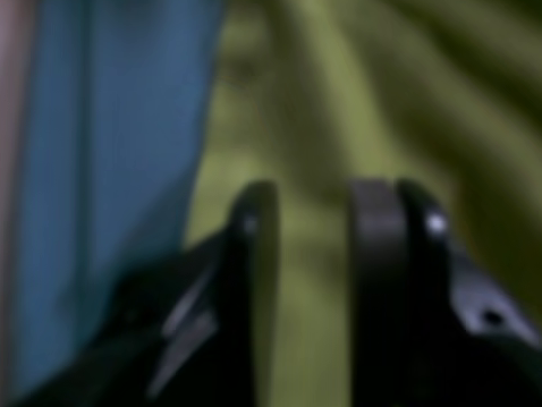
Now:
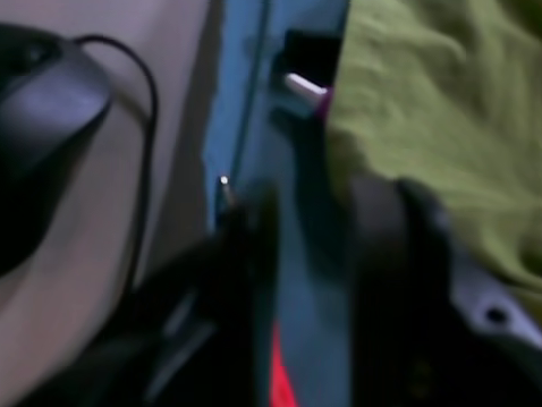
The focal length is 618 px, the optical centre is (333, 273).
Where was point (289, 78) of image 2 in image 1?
hidden
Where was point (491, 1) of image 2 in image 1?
[379, 138]
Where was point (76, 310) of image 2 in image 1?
out of view
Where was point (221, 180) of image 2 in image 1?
out of view
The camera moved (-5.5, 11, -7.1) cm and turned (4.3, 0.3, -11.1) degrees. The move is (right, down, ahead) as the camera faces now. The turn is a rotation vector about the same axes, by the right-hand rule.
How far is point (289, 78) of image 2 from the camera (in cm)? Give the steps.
Match in image 1: hidden, so can't triangulate
Depth ~ 27.0 cm
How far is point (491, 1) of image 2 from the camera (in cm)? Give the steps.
Match in image 1: (379, 138)
Lens distortion: small
Corrected for the turn = (379, 138) rotated by (-4.3, -0.3, 11.1) degrees = (396, 197)
Shift in y = 197 - 1 = 196 px
Pixels from centre = 197 - 273 = -76 px
Depth = (focal length * move down - pixels from centre * move ahead) / shift = (618 * 11 - (-76) * (-7.1)) / 196 = (6798 - 539.6) / 196 = 6258.4 / 196 = 31.9 cm
